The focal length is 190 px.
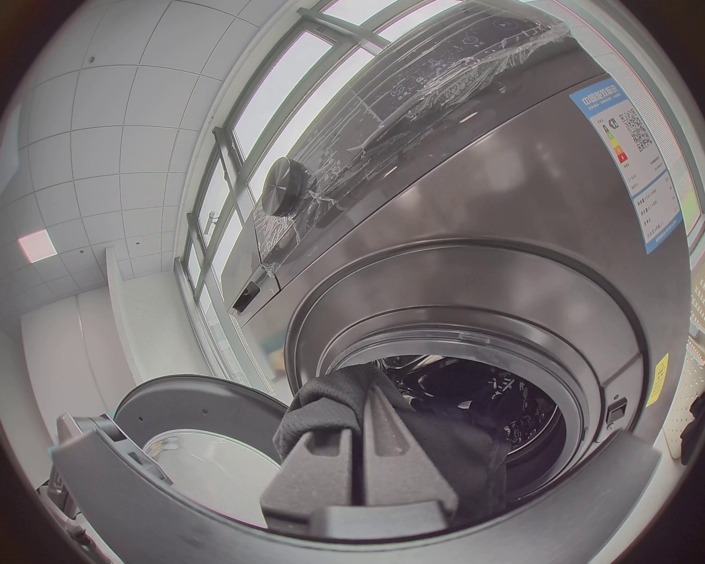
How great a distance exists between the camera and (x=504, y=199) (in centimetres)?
8.9

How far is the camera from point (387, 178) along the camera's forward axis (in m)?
0.12

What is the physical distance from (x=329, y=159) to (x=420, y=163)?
0.07 metres

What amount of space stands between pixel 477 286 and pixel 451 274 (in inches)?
0.80

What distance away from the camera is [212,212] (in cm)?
179.5

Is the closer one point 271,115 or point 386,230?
point 386,230

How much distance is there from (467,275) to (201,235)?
129.65 inches

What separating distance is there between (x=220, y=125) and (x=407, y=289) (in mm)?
2637

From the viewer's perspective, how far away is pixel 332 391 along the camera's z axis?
0.227ft

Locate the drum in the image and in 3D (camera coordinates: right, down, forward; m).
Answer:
[469, 400], at (0.288, 0.295, 0.379)

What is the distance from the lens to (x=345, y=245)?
15.7 centimetres

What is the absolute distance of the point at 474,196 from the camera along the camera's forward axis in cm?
9.8

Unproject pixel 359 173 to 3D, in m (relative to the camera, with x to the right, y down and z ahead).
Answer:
(0.005, -0.080, 0.129)

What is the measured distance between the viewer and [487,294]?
0.12 meters

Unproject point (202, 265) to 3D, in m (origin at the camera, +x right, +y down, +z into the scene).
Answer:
(-2.167, -0.224, 2.304)

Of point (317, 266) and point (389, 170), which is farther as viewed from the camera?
point (317, 266)

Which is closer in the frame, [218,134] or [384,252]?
[384,252]

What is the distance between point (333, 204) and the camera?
0.491 ft
